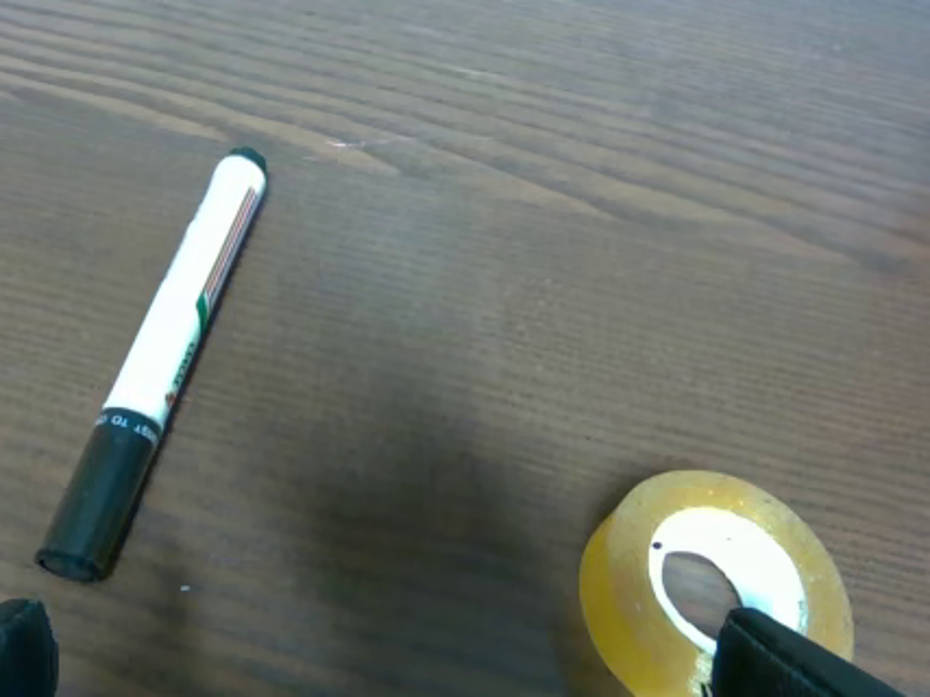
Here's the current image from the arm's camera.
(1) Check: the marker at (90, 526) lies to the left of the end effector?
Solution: yes
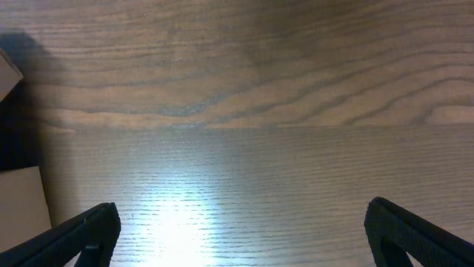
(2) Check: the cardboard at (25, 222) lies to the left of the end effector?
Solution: yes
